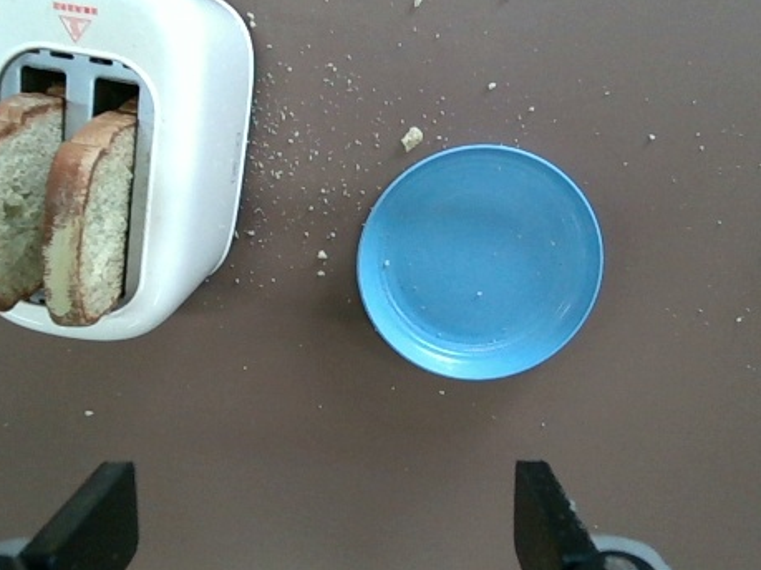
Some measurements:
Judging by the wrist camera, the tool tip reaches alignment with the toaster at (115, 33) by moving up.
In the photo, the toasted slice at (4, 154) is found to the left of the gripper.
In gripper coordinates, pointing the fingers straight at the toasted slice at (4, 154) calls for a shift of 6.6 in left and 3.4 in up.
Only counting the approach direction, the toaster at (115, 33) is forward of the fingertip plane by 7.6 in.
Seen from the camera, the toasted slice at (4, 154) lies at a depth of 12.3 in.
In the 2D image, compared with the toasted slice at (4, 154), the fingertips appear lower.
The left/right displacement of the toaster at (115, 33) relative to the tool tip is 5.0 in left.
